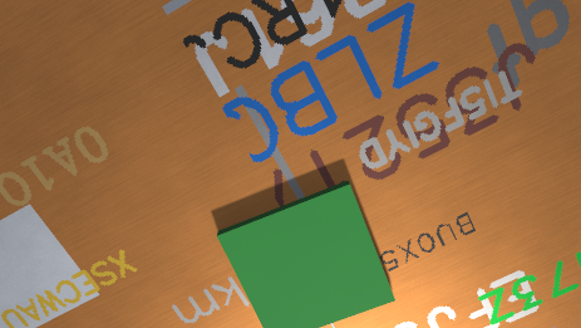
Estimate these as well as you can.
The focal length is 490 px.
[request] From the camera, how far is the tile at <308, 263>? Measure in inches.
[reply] 8.3
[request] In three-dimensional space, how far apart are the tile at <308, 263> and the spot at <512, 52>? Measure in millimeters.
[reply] 117
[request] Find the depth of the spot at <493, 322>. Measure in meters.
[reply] 0.229
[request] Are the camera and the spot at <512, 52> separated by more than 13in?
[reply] no
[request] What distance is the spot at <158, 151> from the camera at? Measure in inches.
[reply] 7.8
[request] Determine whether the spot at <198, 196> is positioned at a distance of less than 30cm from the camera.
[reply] yes
